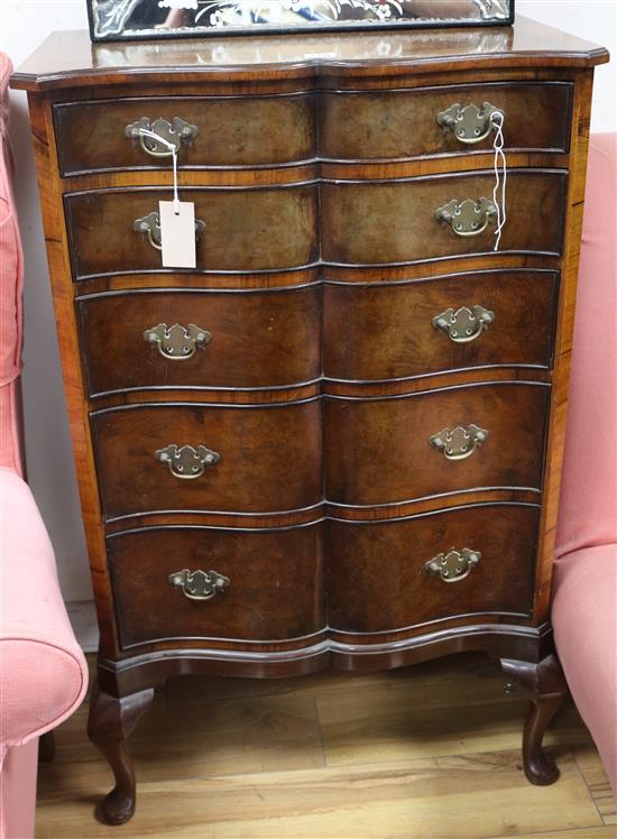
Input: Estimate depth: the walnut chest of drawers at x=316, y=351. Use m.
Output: 1.9 metres
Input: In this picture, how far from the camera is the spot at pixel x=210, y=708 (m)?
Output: 2.3 metres
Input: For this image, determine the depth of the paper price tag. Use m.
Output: 1.8 metres
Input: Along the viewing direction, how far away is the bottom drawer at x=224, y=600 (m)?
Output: 2.0 metres
